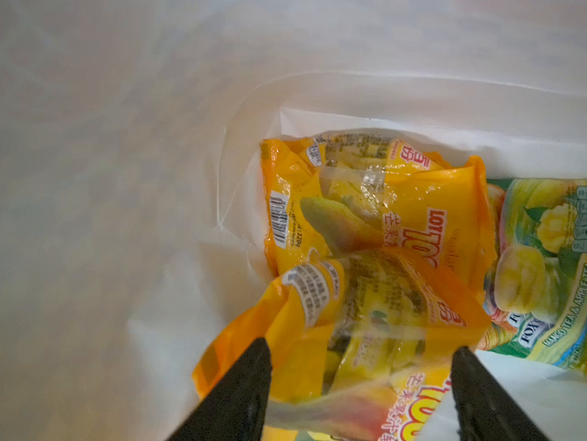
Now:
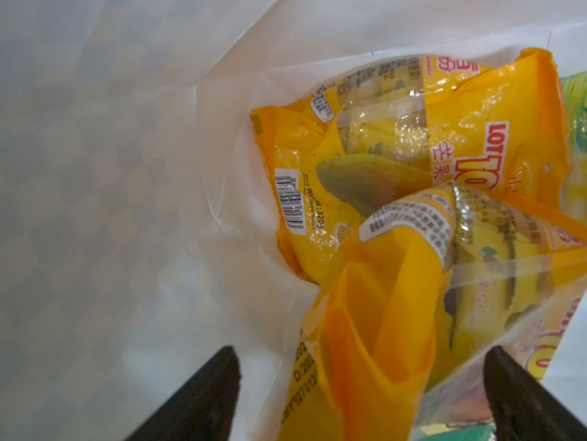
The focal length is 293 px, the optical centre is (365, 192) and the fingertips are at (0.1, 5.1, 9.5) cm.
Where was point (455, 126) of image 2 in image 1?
[404, 203]
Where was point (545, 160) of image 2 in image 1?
[481, 244]
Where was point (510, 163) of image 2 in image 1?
[450, 241]
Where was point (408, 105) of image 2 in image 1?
[372, 177]
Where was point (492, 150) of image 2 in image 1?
[432, 229]
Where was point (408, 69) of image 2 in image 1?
[378, 149]
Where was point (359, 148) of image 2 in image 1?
[335, 196]
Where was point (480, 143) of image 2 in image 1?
[422, 221]
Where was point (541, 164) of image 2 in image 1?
[477, 247]
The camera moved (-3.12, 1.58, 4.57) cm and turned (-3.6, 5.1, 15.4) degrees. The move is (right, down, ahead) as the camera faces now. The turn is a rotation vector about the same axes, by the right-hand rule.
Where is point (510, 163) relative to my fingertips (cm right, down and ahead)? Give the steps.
Match in image 1: (450, 241)
Lens distortion: small
With the camera's turn undone = (450, 241) rotated by (3.6, -5.1, -15.4) degrees = (429, 201)
Disparity in x = 429 − 510 = -81 px
Pixels from centre = 429 − 365 = 64 px
Depth = (focal length × move right − pixels from centre × move ahead) ÷ disparity = (293 × (-3.12) − 64 × 4.57) ÷ (-81) = (-914.16 − 292.48) ÷ (-81) = -1206.64 ÷ (-81) = 14.9 cm
Right of the camera = (x − centre x) × depth ÷ focal length = (510 − 365) × 14.9 ÷ 293 = 7.4 cm
Down from the camera = (y − centre y) × depth ÷ focal length = (163 − 192) × 14.9 ÷ 293 = -1.5 cm
Offset = (right, down, depth) − fingertips = (7.4, -1.5, 14.9) − (0.1, 5.1, 9.5) = (7.3, -6.6, 5.4) cm
If I closed now, would that point be between the fingertips? no
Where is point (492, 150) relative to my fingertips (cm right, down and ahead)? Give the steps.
Match in image 1: (432, 229)
Lens distortion: small
With the camera's turn undone = (432, 229) rotated by (3.6, -5.1, -15.4) degrees = (410, 195)
Disparity in x = 410 − 492 = -82 px
Pixels from centre = 410 − 365 = 45 px
Depth = (focal length × move right − pixels from centre × move ahead) ÷ disparity = (293 × (-3.12) − 45 × 4.57) ÷ (-82) = (-914.16 − 205.65) ÷ (-82) = -1119.81 ÷ (-82) = 13.7 cm
Right of the camera ≈ 5.9 cm
Down from the camera ≈ -1.8 cm
Offset = (right, down, depth) − fingertips = (5.9, -1.8, 13.7) − (0.1, 5.1, 9.5) = (5.8, -6.9, 4.2) cm
If I closed now, would that point be between the fingertips? no
